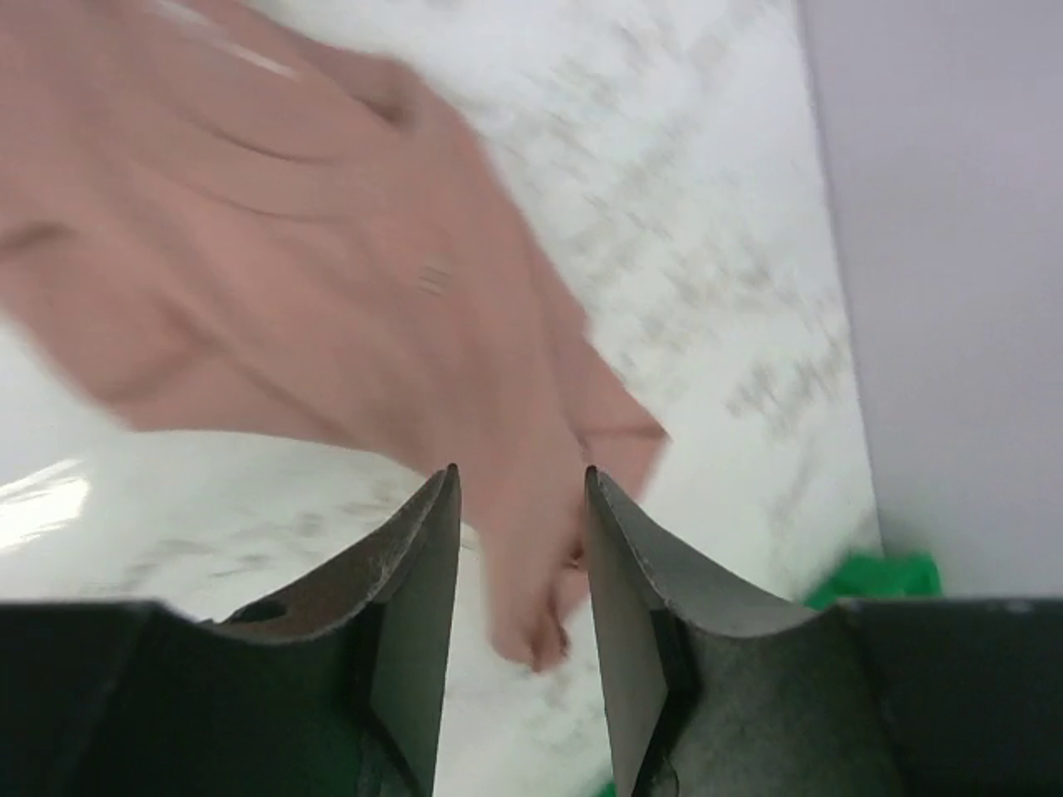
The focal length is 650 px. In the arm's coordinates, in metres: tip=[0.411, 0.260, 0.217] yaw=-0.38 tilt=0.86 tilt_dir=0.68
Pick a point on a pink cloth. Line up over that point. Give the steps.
Pink cloth: pixel (259, 236)
Where the gripper would land: (320, 394)
Offset right in the image ≈ -0.025 m
Offset up in the image ≈ 0.075 m
Image right, in the arm's axes = (cos(yaw), sin(yaw)) = (cos(-0.38), sin(-0.38)) = (0.929, -0.371)
Image up, in the arm's axes = (-sin(yaw), cos(yaw)) = (0.371, 0.929)
Move = offset right * image right + offset up * image up = -0.025 * (0.929, -0.371) + 0.075 * (0.371, 0.929) = (0.005, 0.079) m
Goal = tip + move = (0.411, 0.260) + (0.005, 0.079) = (0.416, 0.339) m
Length of the move = sqrt(0.005^2 + 0.079^2) = 0.079 m
Lined up already (within 0.02 m)? 0.079 >= 0.02, so no
